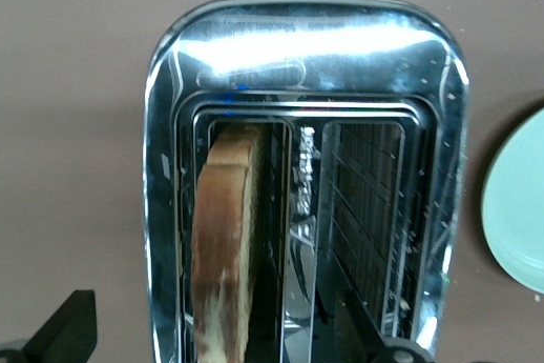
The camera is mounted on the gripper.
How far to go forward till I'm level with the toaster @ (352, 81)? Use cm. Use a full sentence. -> Projected onto the approach axis, the distance from the fingertips to the toaster @ (352, 81) comes to 2.0 cm.
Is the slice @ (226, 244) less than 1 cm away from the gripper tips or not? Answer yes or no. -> No.
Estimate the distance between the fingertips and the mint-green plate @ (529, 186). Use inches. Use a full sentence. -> The mint-green plate @ (529, 186) sits 13.8 in from the gripper's fingertips.
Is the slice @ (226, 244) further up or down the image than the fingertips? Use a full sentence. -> In the image, the slice @ (226, 244) appears further up.
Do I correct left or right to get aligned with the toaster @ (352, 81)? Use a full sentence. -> Relative to my fingers, the toaster @ (352, 81) is on my right.
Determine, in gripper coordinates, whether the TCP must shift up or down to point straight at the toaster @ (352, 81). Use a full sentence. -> For pointing at the toaster @ (352, 81), the required vertical shift in gripper coordinates is up.
